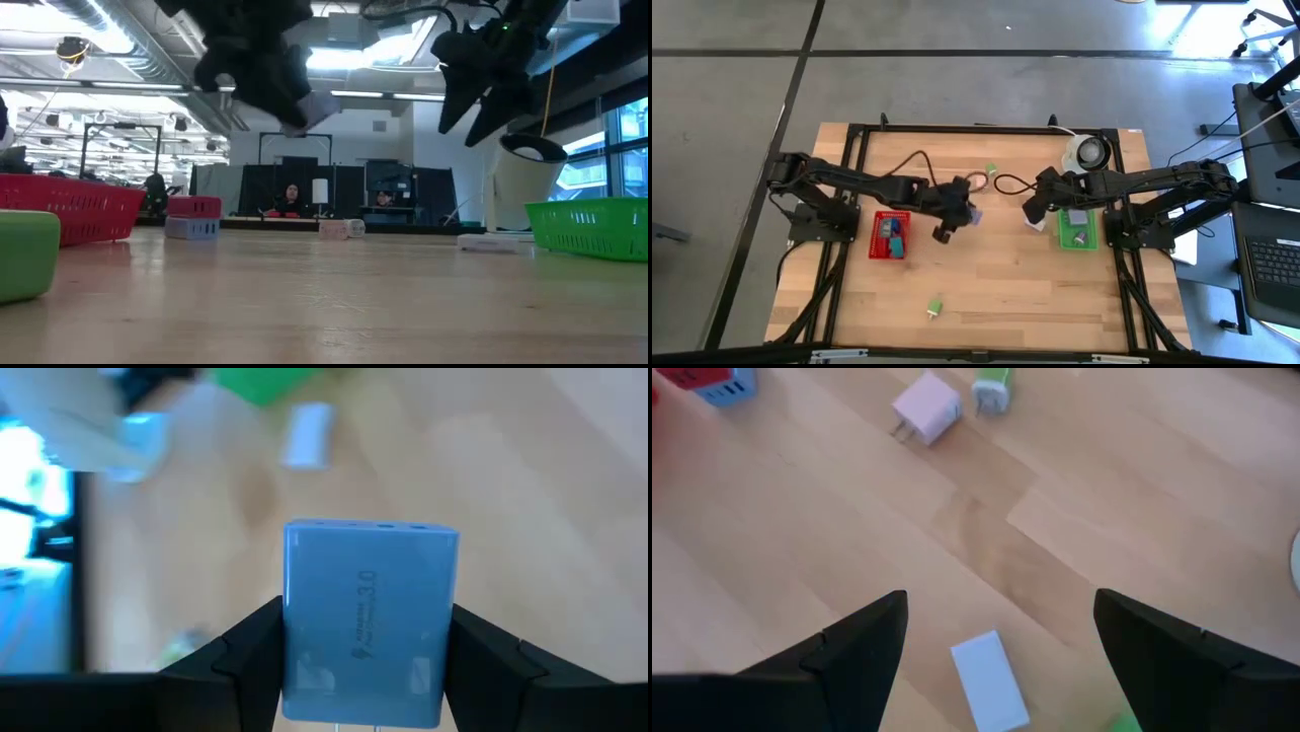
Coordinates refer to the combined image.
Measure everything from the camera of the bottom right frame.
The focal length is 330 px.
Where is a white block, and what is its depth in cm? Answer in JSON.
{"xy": [988, 680], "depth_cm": 22.0}
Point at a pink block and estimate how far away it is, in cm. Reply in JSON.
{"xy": [927, 409], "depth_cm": 26.1}
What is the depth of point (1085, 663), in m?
0.232
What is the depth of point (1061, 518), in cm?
25.7
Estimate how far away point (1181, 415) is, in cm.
26.6
